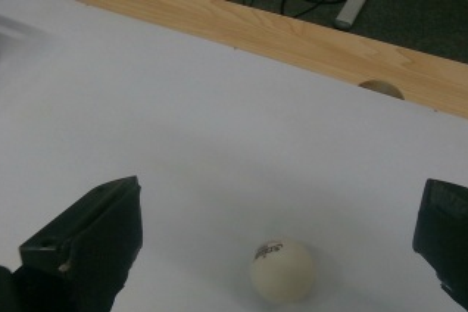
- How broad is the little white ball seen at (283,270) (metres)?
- 0.039 metres
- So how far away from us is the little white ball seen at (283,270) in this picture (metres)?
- 0.188 metres
